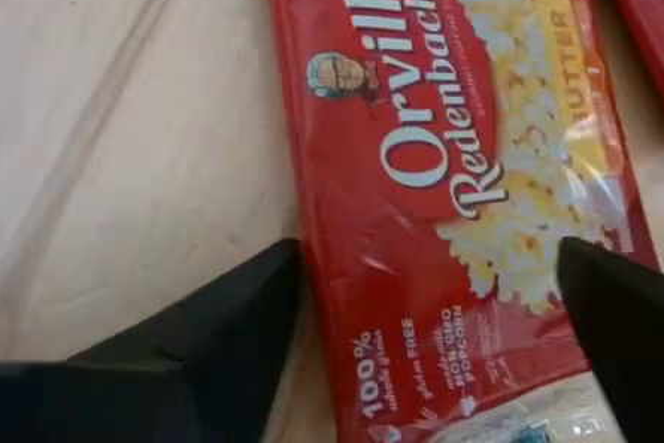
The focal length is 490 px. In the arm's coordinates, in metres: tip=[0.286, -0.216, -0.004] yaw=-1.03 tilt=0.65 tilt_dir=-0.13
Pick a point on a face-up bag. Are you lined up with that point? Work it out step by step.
Face-up bag: at (467, 130)
Spot straight below the gripper: (426, 263)
Gap right in the picture ≈ 0.006 m
Gap up in the picture ≈ 0.029 m
Picture right, in the arm's axes = (cos(yaw), sin(yaw)) = (cos(-1.03), sin(-1.03)) = (0.515, -0.857)
Picture up, in the arm's axes = (-sin(yaw), cos(yaw)) = (0.857, 0.515)
Move = gap right × picture right + gap up × picture up = 0.006 × (0.515, -0.857) + 0.029 × (0.857, 0.515) = (0.028, 0.010) m
New position = tip + move = (0.286, -0.216) + (0.028, 0.010) = (0.314, -0.206) m
Distance to move = √(0.028² + 0.010²) = 0.030 m
Lined up (within 0.02 m)? 0.030 ≥ 0.02, so no
